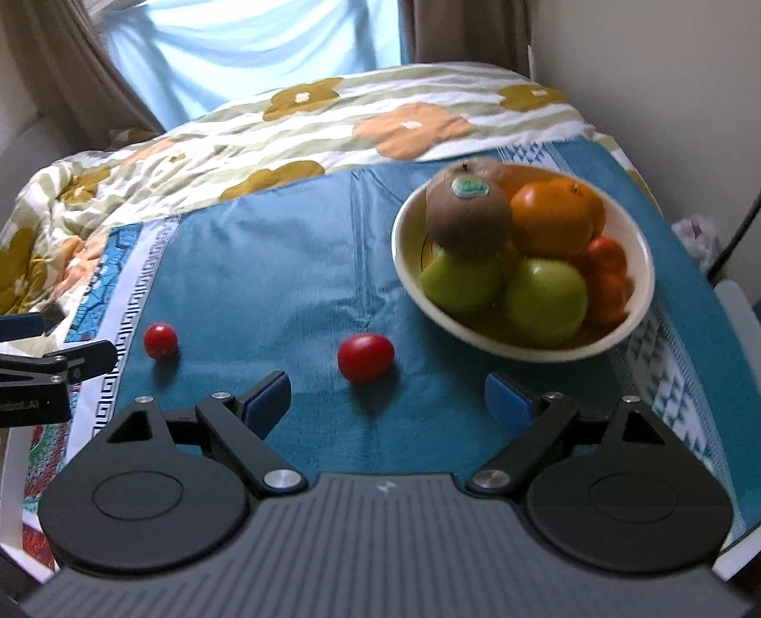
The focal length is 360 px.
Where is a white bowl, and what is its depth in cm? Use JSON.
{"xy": [638, 314], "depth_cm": 18.6}
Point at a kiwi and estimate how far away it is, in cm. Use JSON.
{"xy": [466, 217], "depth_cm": 17.7}
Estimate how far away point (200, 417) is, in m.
0.079
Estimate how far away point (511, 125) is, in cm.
77.1
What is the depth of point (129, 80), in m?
1.110
